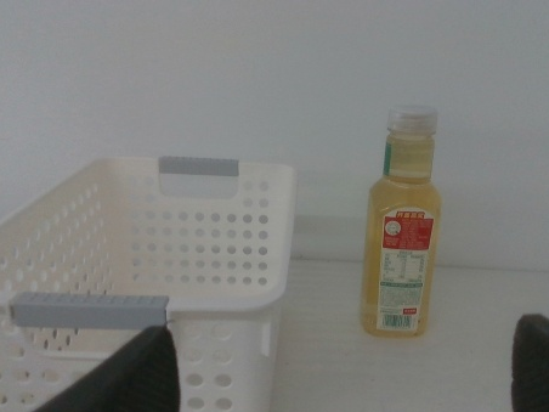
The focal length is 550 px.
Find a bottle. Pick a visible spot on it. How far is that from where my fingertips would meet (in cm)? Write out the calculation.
Where the fingertips would meet: pixel (351, 353), depth: about 11.9 cm
Bottle: pixel (405, 199), depth: about 43.3 cm
Forward = object depth - fingertip depth = 43.3 - 11.9 = 31.4 cm
Right of the fingertips: about 5.2 cm
Down from the fingertips: about -4.6 cm
Straight-line distance = sqrt(forward^2 + right^2 + down^2) = sqrt(31.4^2 + 5.2^2 + (-4.6)^2) = 32.2 cm
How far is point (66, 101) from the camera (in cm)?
58.5
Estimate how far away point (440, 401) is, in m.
0.424
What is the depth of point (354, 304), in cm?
55.8
